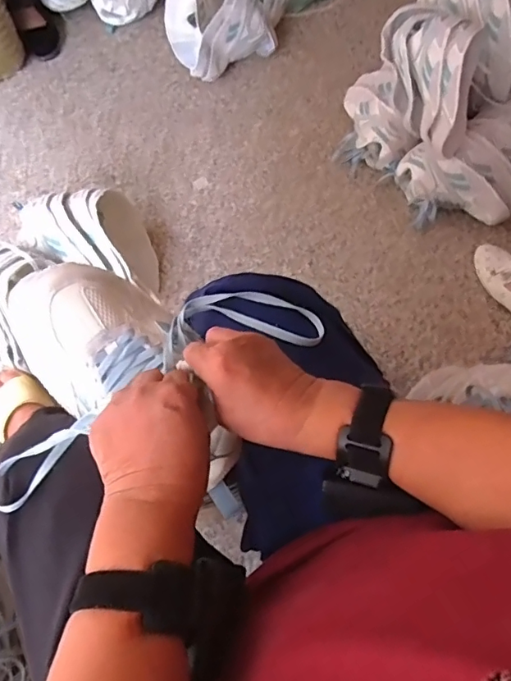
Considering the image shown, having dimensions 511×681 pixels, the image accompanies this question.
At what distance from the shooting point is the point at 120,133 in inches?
44.42

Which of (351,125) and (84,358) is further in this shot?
(351,125)

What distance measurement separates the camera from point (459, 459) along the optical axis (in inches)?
12.62

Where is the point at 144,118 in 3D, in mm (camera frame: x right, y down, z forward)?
(-253, -507, 1145)

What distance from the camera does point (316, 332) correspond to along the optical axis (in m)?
0.463

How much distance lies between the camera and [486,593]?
9.48 inches

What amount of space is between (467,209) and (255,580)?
873 millimetres

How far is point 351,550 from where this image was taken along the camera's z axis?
1.078 feet

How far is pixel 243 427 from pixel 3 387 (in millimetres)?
630

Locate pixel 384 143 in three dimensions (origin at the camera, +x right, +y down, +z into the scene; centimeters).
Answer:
(25.9, -39.6, 100.4)

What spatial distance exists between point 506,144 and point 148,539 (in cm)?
98.1

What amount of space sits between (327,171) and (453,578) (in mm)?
967

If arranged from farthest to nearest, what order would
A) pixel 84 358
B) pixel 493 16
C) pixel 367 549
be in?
1. pixel 493 16
2. pixel 84 358
3. pixel 367 549

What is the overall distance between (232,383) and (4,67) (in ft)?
3.871

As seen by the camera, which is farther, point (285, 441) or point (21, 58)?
point (21, 58)

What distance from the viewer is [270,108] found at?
3.847 ft

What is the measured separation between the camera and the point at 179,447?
33.9cm

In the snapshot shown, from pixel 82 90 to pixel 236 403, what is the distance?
3.620 feet

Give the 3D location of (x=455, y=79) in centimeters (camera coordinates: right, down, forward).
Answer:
(34.4, -44.8, 85.6)

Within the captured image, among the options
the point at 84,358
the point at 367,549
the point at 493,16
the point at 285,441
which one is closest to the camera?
the point at 367,549

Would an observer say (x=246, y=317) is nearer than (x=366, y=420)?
No

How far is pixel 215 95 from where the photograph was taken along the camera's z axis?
3.879ft

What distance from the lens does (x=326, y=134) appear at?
1148 millimetres
